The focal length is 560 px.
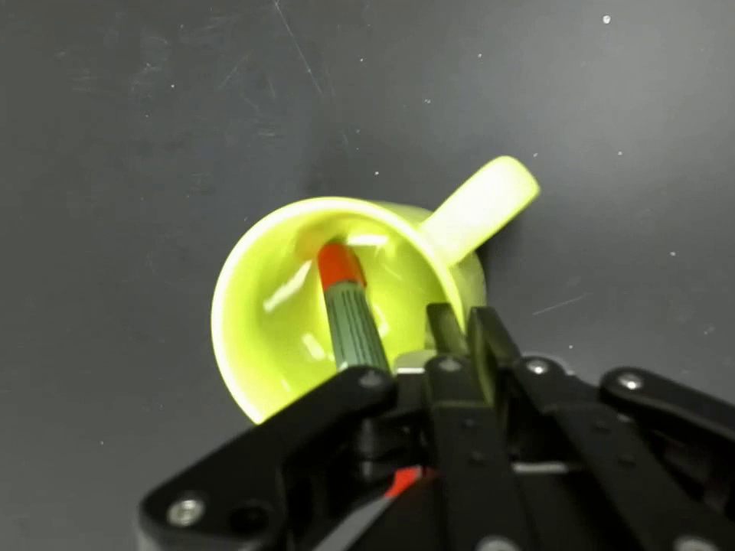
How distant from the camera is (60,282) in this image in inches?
13.15

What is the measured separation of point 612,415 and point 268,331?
138mm

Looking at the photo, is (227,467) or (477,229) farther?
(477,229)

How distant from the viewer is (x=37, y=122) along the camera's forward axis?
32.5cm

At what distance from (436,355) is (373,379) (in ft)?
0.067

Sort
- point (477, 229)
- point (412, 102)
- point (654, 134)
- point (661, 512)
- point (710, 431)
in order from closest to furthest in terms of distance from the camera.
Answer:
1. point (661, 512)
2. point (710, 431)
3. point (477, 229)
4. point (654, 134)
5. point (412, 102)

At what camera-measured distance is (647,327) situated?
0.243 metres

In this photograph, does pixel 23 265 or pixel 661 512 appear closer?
pixel 661 512

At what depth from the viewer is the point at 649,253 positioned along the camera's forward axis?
23.9cm

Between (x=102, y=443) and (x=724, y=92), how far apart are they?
0.367 metres

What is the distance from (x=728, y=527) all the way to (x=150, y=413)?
0.310 meters

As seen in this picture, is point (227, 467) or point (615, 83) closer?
point (227, 467)

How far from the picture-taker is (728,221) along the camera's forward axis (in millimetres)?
229

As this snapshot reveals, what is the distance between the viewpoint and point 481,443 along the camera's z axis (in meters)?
0.094

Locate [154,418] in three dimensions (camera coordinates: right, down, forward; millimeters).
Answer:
(-124, 83, 325)

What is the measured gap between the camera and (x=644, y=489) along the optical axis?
0.266 ft

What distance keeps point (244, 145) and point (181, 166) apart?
40 mm

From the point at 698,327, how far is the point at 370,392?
0.601 ft

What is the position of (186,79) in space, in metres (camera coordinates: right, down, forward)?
(-0.095, -0.103, 0.294)

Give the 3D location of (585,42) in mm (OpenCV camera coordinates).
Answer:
(91, -98, 237)

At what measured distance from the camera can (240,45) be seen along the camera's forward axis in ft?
0.928

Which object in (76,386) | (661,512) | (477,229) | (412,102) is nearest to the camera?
(661,512)

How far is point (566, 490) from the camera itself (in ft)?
0.300
